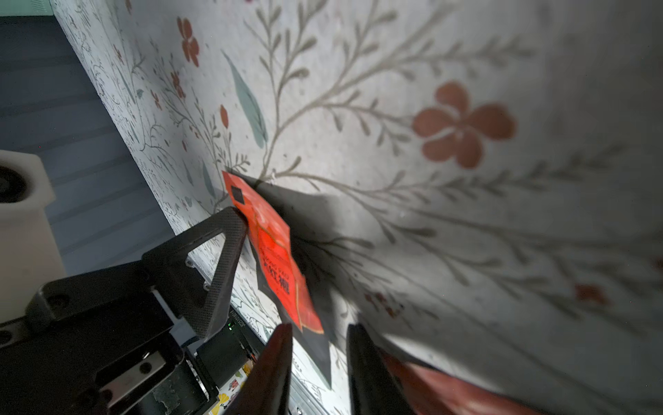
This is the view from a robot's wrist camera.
Prompt: Depth of the spot at 89,142 from the viewer?
Response: The spot at 89,142 sits about 423 mm away.

Prompt: What is the distance between the camera and the red-orange label at pixel 275,252?
Response: The camera is 105 mm from the red-orange label at pixel 275,252.

Prompt: Quick one: depth of the dark grey ribbed wall at pixel 71,126?
Response: 404 mm, roughly.

Prompt: What's the depth of the floral-patterned tabletop at pixel 394,90 in this frame?
Response: Estimated at 45 mm.

